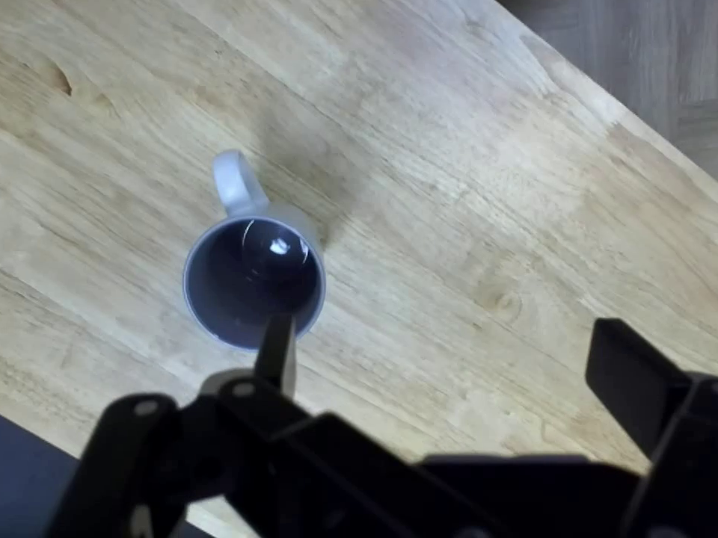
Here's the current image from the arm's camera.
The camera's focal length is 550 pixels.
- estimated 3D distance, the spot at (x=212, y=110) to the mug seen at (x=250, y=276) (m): 0.131
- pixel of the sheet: Sheet not visible.
